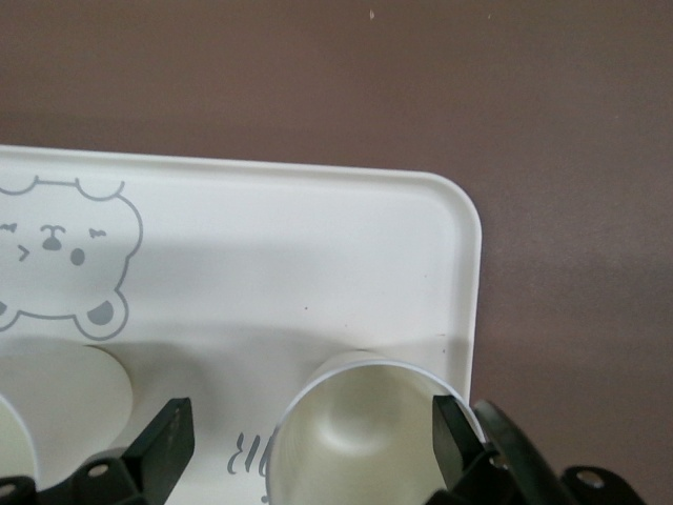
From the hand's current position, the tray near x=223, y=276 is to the left.
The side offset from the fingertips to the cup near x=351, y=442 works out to 18 mm to the right.
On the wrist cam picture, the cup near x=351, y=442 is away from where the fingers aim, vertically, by 47 mm down.
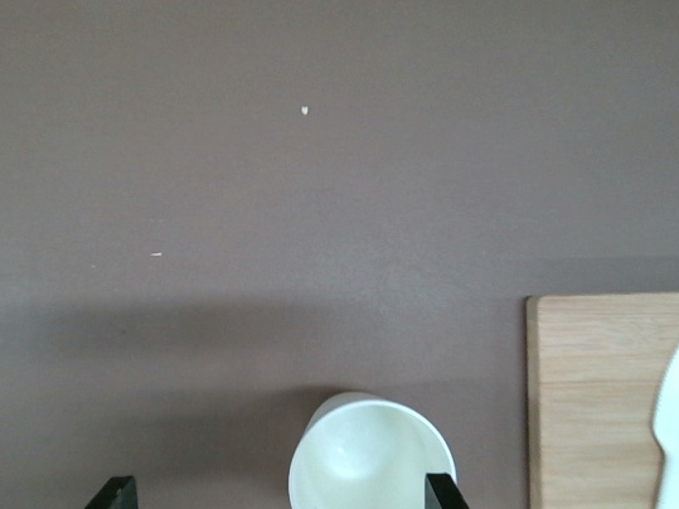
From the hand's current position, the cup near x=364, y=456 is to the right.
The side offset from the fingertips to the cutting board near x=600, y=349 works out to 182 mm to the right.
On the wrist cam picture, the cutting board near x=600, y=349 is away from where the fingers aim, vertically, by 18 mm up.
